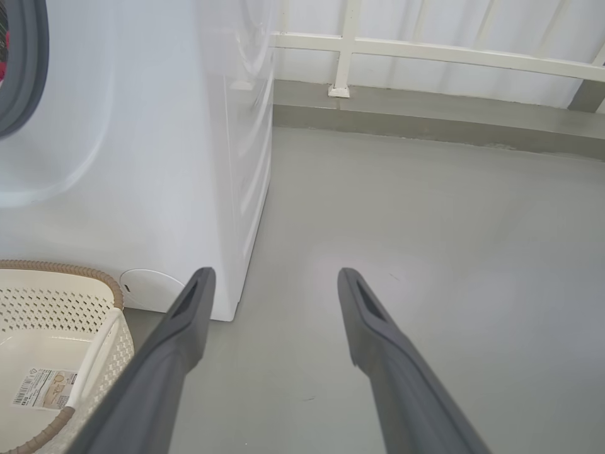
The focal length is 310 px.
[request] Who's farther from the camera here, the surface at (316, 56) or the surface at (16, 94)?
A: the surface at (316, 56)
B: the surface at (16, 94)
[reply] A
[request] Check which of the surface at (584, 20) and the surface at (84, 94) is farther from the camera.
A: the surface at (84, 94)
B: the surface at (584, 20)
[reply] B
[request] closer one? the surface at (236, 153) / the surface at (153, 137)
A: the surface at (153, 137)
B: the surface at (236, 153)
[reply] A
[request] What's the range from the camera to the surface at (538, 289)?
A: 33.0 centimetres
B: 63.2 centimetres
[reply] B
